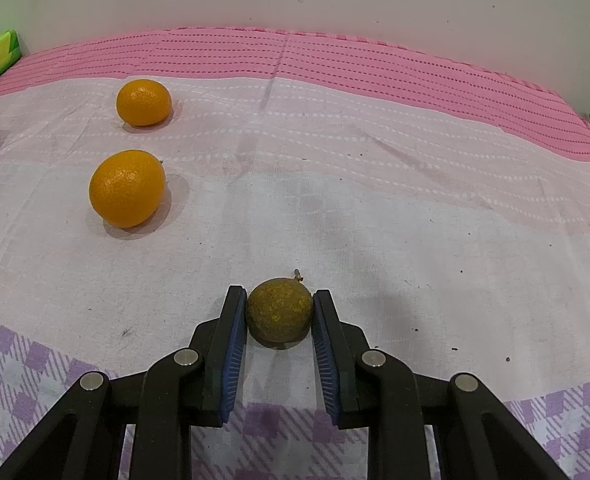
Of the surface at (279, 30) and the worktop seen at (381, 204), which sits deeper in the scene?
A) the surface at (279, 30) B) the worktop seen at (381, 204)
A

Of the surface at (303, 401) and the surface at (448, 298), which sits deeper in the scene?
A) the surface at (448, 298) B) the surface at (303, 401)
A

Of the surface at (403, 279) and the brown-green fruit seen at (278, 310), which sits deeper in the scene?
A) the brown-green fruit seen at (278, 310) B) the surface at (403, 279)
B

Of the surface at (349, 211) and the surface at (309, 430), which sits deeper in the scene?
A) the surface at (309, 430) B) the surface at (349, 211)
B

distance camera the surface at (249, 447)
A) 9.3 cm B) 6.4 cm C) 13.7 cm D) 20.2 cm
A

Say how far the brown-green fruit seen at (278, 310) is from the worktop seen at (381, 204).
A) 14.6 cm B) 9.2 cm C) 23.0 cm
B

